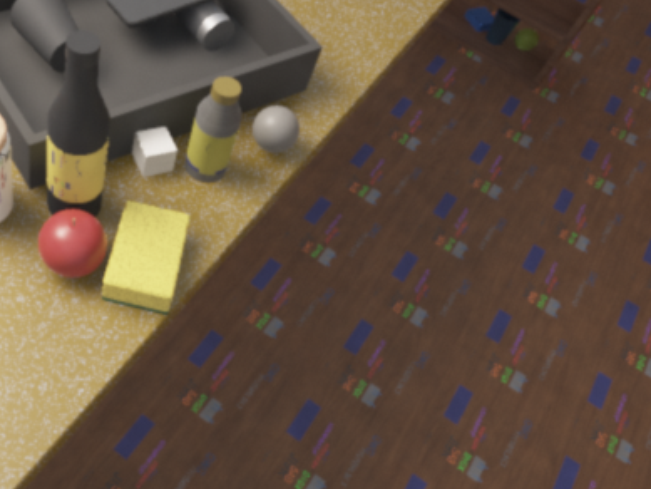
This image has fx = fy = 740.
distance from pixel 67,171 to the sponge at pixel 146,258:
5 in
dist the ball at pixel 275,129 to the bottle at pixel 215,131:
4 in
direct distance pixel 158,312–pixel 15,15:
17 in
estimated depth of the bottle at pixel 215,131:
31 in
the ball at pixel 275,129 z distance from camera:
35 in
